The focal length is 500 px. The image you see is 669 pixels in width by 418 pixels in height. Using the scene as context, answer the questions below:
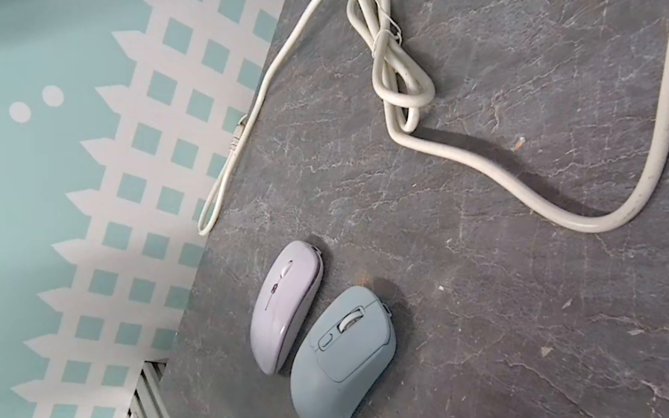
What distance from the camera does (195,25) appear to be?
0.637 meters

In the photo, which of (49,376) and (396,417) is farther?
(49,376)

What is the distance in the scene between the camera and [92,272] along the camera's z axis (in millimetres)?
622

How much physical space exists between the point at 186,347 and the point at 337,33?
36.7 cm

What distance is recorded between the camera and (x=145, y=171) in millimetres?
636

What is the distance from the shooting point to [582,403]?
8.89 inches

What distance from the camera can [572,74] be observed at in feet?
0.932

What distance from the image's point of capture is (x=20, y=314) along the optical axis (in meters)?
0.589

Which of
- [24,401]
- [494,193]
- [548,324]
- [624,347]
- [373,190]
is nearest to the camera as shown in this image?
[624,347]

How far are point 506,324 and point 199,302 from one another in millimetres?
412

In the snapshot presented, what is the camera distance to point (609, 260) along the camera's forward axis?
238 mm

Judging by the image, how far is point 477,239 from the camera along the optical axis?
30.1 centimetres

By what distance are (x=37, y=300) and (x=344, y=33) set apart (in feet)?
1.516

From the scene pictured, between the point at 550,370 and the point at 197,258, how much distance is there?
1.777 feet

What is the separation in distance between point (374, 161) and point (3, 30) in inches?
16.49

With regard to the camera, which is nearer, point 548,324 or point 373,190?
point 548,324

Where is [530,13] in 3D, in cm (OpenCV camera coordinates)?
(11.7, -10.6, 31.9)

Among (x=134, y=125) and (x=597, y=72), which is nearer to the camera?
(x=597, y=72)

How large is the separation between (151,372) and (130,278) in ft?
0.406

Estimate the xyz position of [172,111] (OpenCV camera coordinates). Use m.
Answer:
(-0.202, -0.108, 0.640)

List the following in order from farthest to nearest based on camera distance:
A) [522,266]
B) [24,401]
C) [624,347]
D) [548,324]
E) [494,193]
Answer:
[24,401] > [494,193] > [522,266] > [548,324] > [624,347]

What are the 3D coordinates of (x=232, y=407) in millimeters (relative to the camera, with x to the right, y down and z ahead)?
(-101, 182, 469)

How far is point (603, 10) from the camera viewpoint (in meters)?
0.281
